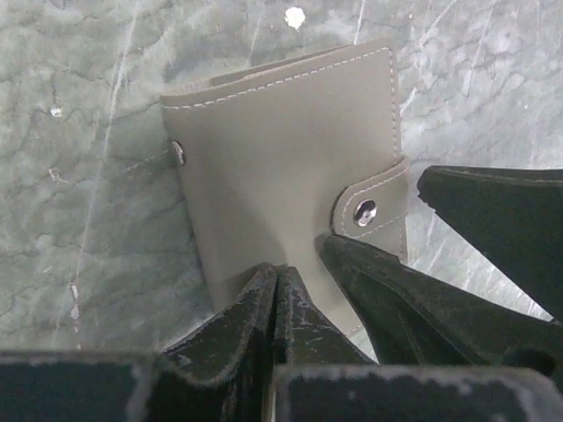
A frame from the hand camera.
Find the depth of the spot at column 113, row 44. No need to be exact. Answer in a sentence. I'd estimate 0.12 m.
Which is farther from the spot the photo was taken from, the spot at column 321, row 350 or the spot at column 141, row 167? Tell me briefly. Looks like the spot at column 141, row 167.
i need the depth for the spot at column 133, row 0
No need to be exact. Answer in a sentence. I'd estimate 0.12 m.
Say the depth of the spot at column 477, row 280. No need to be exact. Tell me briefly. Looks like 0.26 m.
Estimate how far from the lens the spot at column 506, row 46 is. No need to be exact. Answer in a sentence. It's roughly 0.22 m from the lens.
Where along the depth axis is the spot at column 420, row 126, counting from the camera? No need to be exact. Answer in a sentence. It's about 0.20 m away.
